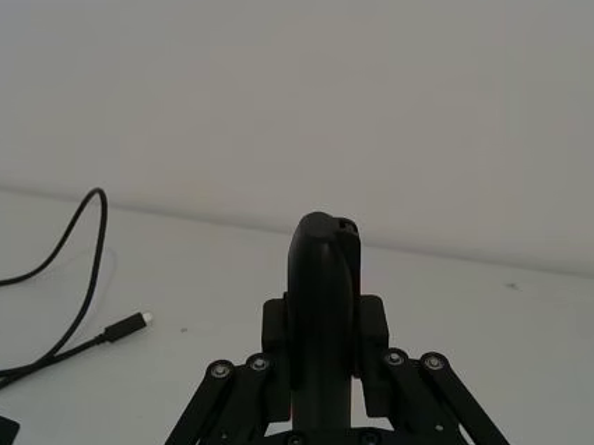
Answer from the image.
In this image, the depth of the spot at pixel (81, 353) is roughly 15.3 inches.
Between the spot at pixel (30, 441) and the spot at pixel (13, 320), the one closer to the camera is the spot at pixel (30, 441).
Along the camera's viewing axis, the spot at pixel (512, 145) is 18.6 inches out.
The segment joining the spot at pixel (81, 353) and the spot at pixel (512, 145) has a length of 15.1 inches.
